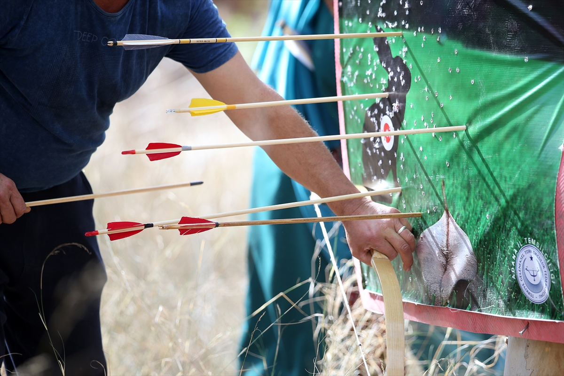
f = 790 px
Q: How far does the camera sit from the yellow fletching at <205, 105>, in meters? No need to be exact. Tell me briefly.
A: Depth: 1.7 metres.
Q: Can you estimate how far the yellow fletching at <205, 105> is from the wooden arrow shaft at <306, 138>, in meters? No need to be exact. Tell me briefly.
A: Close to 0.2 metres.
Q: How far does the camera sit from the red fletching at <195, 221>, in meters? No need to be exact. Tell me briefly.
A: The red fletching at <195, 221> sits about 1.6 metres away.
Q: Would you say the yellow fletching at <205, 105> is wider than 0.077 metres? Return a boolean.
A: False
